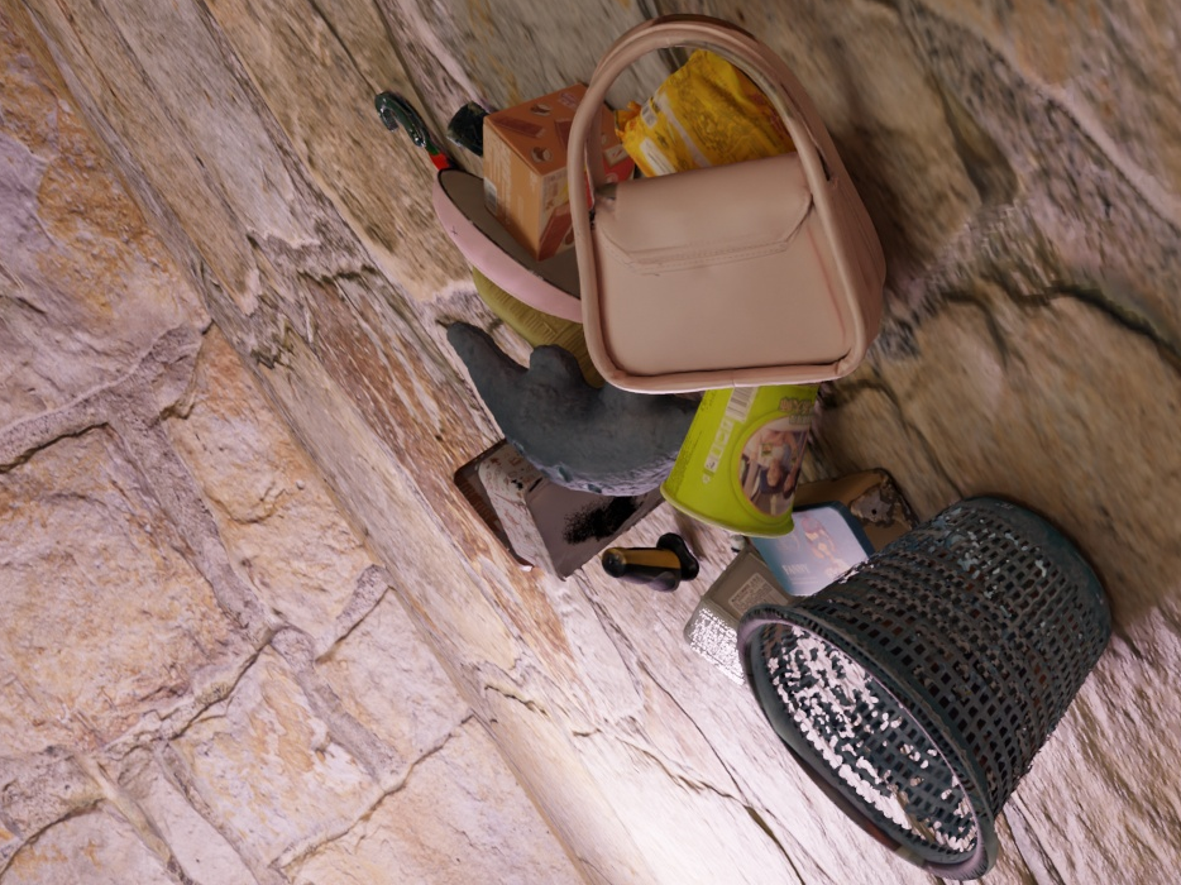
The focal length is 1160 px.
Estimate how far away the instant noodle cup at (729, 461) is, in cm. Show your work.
Opposite edges: (663, 481), (799, 481)
Actual size ≈ 10.6 cm
Size in the image = 799 - 663 = 136 px
Depth = focal length × actual size / size in the image = 1160 × 10.6 / 136 = 90.4 cm
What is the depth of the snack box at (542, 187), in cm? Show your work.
Opposite edges: (490, 112), (551, 256)
Actual size ≈ 12.5 cm
Size in the image = √((551 - 490)² + (256 - 112)²) = 156 px
Depth = focal length × actual size / size in the image = 1160 × 12.5 / 156 = 92.9 cm
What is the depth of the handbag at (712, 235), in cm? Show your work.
Opposite edges: (702, 15), (702, 390)
Actual size ≈ 23.8 cm
Size in the image = 390 - 15 = 375 px
Depth = focal length × actual size / size in the image = 1160 × 23.8 / 375 = 73.6 cm
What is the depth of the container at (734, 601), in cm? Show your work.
Opposite edges: (766, 564), (708, 662)
Actual size ≈ 11.3 cm
Size in the image = √((766 - 708)² + (662 - 564)²) = 114 px
Depth = focal length × actual size / size in the image = 1160 × 11.3 / 114 = 115.0 cm
